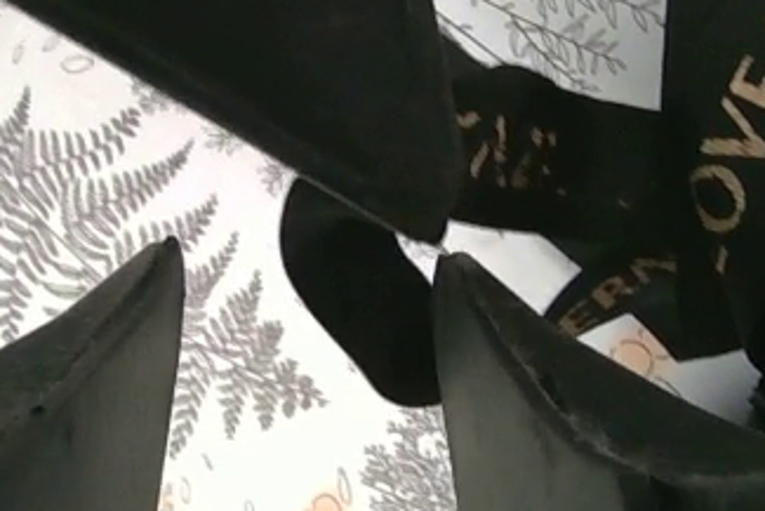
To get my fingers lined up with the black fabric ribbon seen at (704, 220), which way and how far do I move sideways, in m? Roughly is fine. right 0.07
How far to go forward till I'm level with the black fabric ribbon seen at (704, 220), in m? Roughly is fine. 0.01
